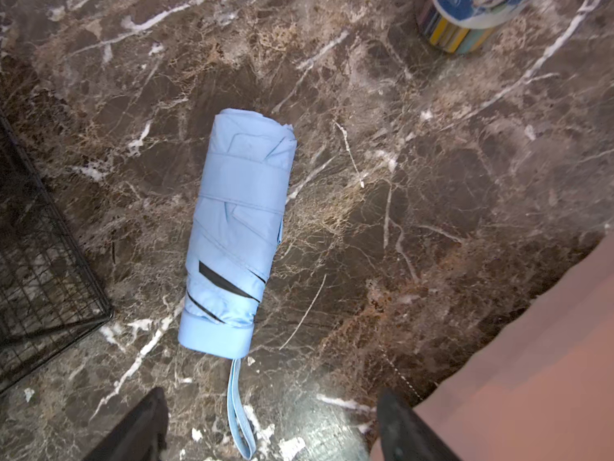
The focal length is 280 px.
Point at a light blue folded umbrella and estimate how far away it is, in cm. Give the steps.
Location: (238, 230)
Opposite edges: (186, 277), (264, 287)
Span in the image = √((264 − 186)² + (287 − 277)²) = 79 px
Actual span ≈ 5.4 cm
Distance = focal length × actual span ÷ span in the image = 280 × 5.4 ÷ 79 = 19.1 cm
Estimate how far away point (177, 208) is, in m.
0.225
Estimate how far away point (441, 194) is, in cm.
21.1
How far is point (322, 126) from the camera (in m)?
0.218
